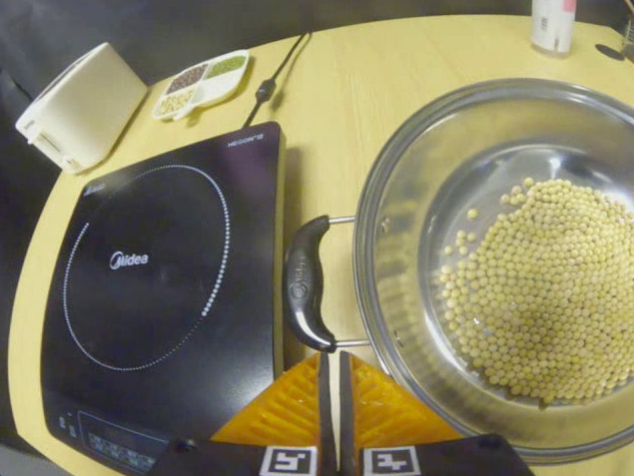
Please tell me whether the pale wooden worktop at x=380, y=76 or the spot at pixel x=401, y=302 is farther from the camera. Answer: the pale wooden worktop at x=380, y=76
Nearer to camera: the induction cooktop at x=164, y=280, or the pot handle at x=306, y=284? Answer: the pot handle
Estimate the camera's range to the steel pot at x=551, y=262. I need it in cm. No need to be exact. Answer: 19 centimeters
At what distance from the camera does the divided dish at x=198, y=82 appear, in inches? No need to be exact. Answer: 16 inches
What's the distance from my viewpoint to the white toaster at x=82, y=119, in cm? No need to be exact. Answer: 35 centimeters
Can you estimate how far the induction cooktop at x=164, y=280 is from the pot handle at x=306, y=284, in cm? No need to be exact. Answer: 11 centimeters
